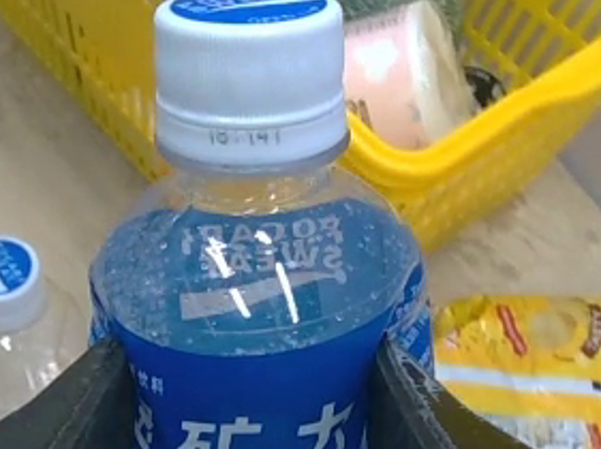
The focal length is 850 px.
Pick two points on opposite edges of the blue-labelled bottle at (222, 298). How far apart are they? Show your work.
Real size ~ 5.6 cm
Endpoints: (95, 308), (421, 283)
Size in pixels = sqrt((421 - 95)**2 + (308 - 283)**2) = 327 px
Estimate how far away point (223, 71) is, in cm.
12.2
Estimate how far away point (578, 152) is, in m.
0.658
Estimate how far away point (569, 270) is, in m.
0.613
